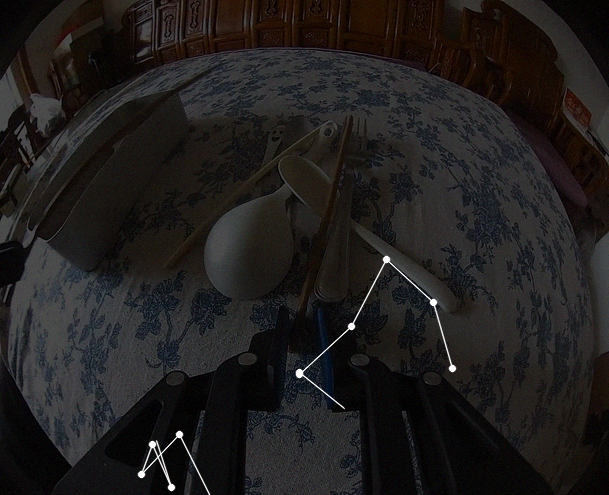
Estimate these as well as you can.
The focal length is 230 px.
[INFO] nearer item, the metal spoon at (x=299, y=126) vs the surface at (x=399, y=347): the surface at (x=399, y=347)
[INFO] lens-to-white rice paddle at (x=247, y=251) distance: 12.3 cm
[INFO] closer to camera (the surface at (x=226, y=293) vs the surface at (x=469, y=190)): the surface at (x=226, y=293)
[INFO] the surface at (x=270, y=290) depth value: 13.4 cm
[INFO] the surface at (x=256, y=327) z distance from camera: 12.6 cm
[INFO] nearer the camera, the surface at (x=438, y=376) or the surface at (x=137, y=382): the surface at (x=438, y=376)
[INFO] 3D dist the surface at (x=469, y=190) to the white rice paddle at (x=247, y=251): 20.8 cm
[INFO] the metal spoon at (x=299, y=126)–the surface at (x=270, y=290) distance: 15.8 cm
